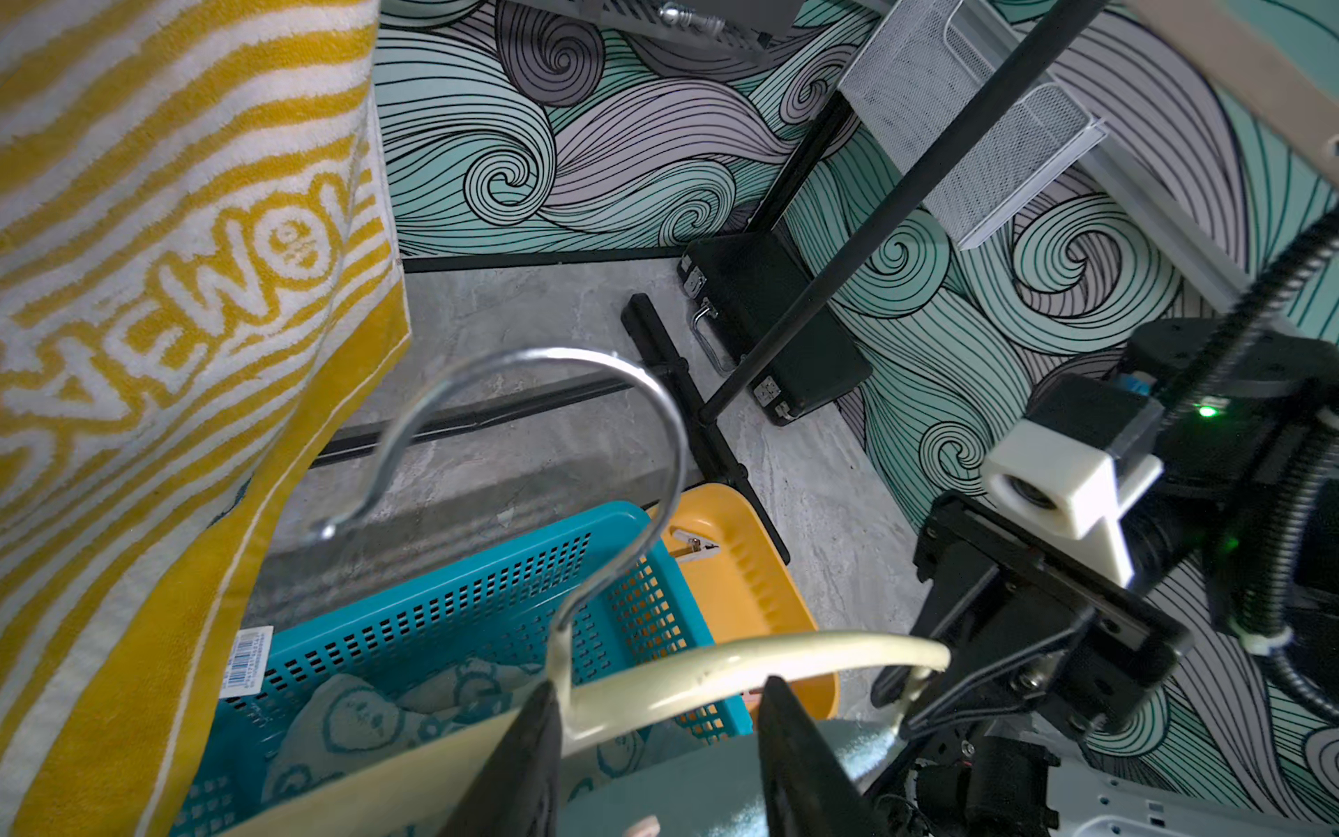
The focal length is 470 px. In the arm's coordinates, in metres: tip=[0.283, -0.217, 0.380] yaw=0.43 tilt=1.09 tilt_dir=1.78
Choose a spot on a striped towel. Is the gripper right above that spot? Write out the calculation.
Striped towel: at (206, 323)
Going straight down, the gripper lands at: (635, 700)
Error right in the picture ≈ -0.155 m
Error up in the picture ≈ 0.124 m
Picture right, in the arm's axes = (cos(yaw), sin(yaw)) = (cos(0.43), sin(0.43)) = (0.909, 0.417)
Picture up, in the arm's axes = (-sin(yaw), cos(yaw)) = (-0.417, 0.909)
Move = error right × picture right + error up × picture up = -0.155 × (0.909, 0.417) + 0.124 × (-0.417, 0.909) = (-0.193, 0.048) m
Goal = tip + move = (0.283, -0.217) + (-0.193, 0.048) = (0.090, -0.169) m
Distance to move = √((-0.193)² + 0.048²) = 0.199 m
Lined up (within 0.02 m)? 0.199 ≥ 0.02, so no
